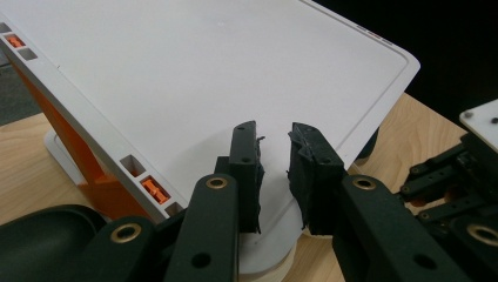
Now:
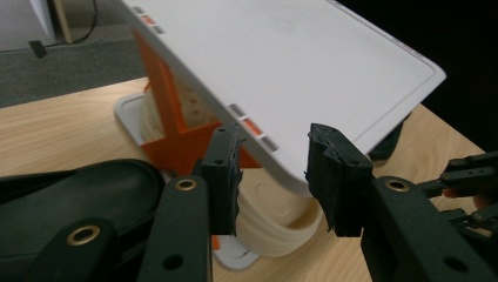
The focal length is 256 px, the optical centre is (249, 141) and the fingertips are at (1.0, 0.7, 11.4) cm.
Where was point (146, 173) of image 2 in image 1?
[81, 221]
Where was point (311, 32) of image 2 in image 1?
[258, 29]
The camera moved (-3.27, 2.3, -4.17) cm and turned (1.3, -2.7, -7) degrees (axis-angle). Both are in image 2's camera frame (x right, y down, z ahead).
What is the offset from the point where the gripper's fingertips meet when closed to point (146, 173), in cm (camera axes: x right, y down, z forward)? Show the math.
In image 1: (81, 221)
Lens distortion: small
Corrected for the turn = (81, 221) rotated by (-1.3, 2.7, 7) degrees = (88, 205)
Shift in x = 88 - 146 = -58 px
Pixels from centre = 88 - 249 = -161 px
Depth = (focal length × move right - pixels from centre × move ahead) / shift = (256 × (-3.27) - (-161) × (-4.17)) / (-58) = (-837.12 - 671.37) / (-58) = -1508.49 / (-58) = 26.0 cm
Right of the camera = (x - centre x) × depth / focal length = (146 - 249) × 26.0 / 256 = -10.5 cm
Down from the camera = (y - centre y) × depth / focal length = (173 - 141) × 26.0 / 256 = 3.2 cm
From the fingertips = (right, down, depth) - fingertips = (-10.5, 3.2, 26.0) - (1.0, 0.7, 11.4) = (-11.5, 2.5, 14.6) cm
Between the fingers? no
